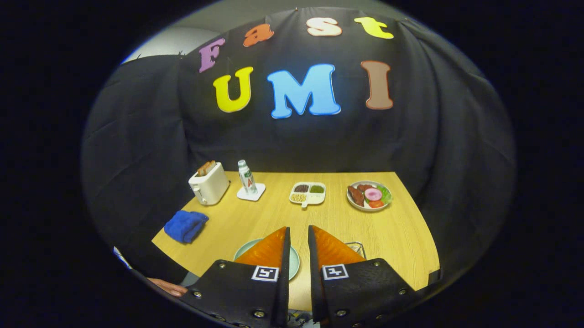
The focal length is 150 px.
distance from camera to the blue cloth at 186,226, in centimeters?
43.3
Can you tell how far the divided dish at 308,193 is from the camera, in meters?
0.666
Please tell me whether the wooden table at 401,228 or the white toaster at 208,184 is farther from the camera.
white toaster
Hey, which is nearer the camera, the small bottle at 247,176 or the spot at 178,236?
spot at 178,236
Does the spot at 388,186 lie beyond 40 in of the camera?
No
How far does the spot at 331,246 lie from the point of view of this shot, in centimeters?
10.0
